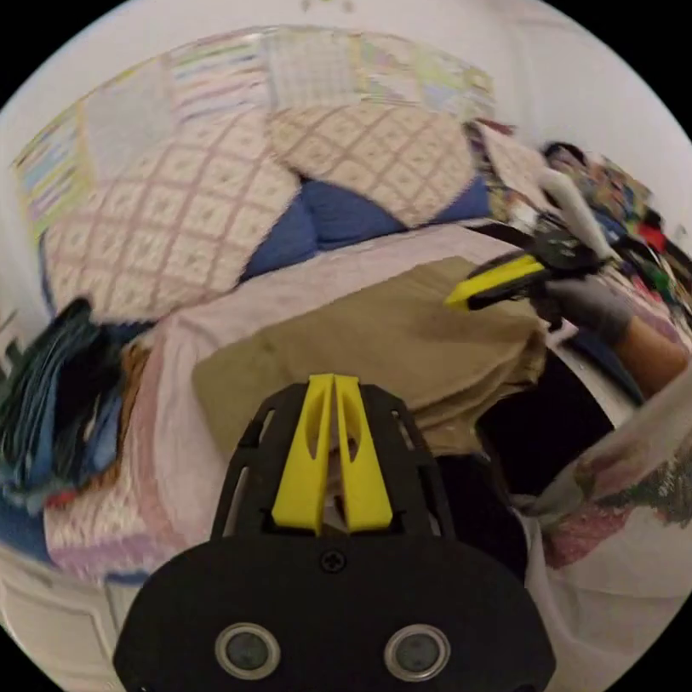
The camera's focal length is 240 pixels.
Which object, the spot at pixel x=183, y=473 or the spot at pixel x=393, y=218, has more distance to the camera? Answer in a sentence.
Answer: In terms of distance to the camera, between the spot at pixel x=183, y=473 and the spot at pixel x=393, y=218 the larger belongs to the spot at pixel x=393, y=218.
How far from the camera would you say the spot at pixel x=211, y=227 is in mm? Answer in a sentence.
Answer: The distance from the camera to the spot at pixel x=211, y=227 is 751 millimetres.
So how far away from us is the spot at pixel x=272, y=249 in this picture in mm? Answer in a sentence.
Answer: As far as I can tell, the spot at pixel x=272, y=249 is 883 millimetres from the camera.
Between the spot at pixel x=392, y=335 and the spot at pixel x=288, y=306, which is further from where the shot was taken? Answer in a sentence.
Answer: Of the spot at pixel x=288, y=306 and the spot at pixel x=392, y=335, the camera is farther from the spot at pixel x=288, y=306.
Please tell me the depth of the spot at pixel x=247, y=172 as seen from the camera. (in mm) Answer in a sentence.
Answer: From where the picture was taken, the spot at pixel x=247, y=172 is about 765 millimetres away.
